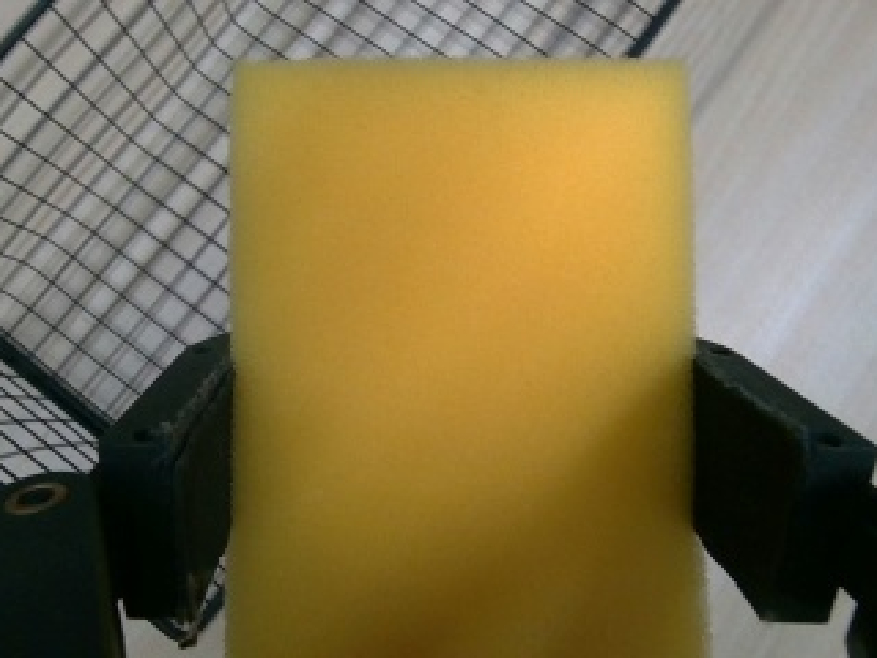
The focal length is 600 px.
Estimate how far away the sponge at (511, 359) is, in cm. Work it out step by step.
True size ≈ 6.5 cm
Edges: (234, 359), (689, 359)
Size in the image = 689 − 234 = 455 px
Distance = focal length × true size / size in the image = 600 × 6.5 / 455 = 8.6 cm
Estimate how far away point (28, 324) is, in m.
0.234
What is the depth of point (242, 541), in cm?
8.4
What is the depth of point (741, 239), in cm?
23.3
